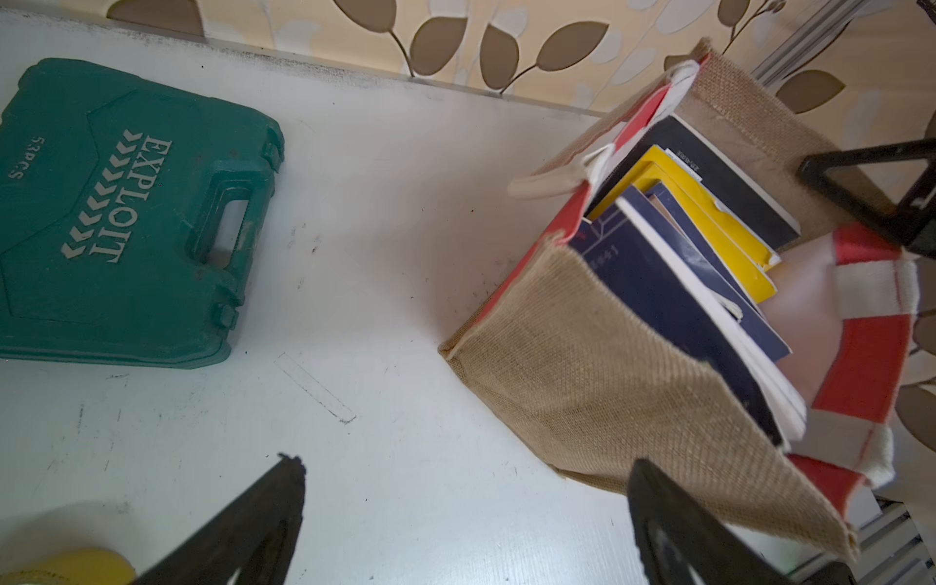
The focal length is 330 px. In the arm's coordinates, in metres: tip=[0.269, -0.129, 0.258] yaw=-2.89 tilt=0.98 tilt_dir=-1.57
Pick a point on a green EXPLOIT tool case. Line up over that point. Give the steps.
Green EXPLOIT tool case: pixel (128, 159)
Going straight down, the gripper lands at: (373, 469)
Error right in the picture ~ -0.238 m
Error up in the picture ~ 0.222 m
Picture right, in the arm's axes = (cos(yaw), sin(yaw)) = (cos(-2.89), sin(-2.89)) = (-0.969, -0.249)
Picture up, in the arm's axes = (-sin(yaw), cos(yaw)) = (0.249, -0.969)
Move = error right * picture right + error up * picture up = -0.238 * (-0.969, -0.249) + 0.222 * (0.249, -0.969) = (0.286, -0.156) m
New position = tip + move = (0.269, -0.129) + (0.286, -0.156) = (0.555, -0.285) m
Length of the move = sqrt(0.286**2 + (-0.156)**2) = 0.326 m
Lined up before the move (within 0.02 m)? 0.326 >= 0.02, so no
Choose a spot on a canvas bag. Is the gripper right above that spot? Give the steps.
Canvas bag: pixel (599, 395)
Going straight down, the gripper lands at: (373, 469)
Error right in the picture ~ 0.093 m
Error up in the picture ~ 0.034 m
Picture right, in the arm's axes = (cos(yaw), sin(yaw)) = (cos(-2.89), sin(-2.89)) = (-0.969, -0.249)
Picture up, in the arm's axes = (-sin(yaw), cos(yaw)) = (0.249, -0.969)
Move = error right * picture right + error up * picture up = 0.093 * (-0.969, -0.249) + 0.034 * (0.249, -0.969) = (-0.082, -0.056) m
New position = tip + move = (0.269, -0.129) + (-0.082, -0.056) = (0.187, -0.185) m
Length of the move = sqrt((-0.082)**2 + (-0.056)**2) = 0.099 m
Lined up (within 0.02 m)? 0.099 >= 0.02, so no
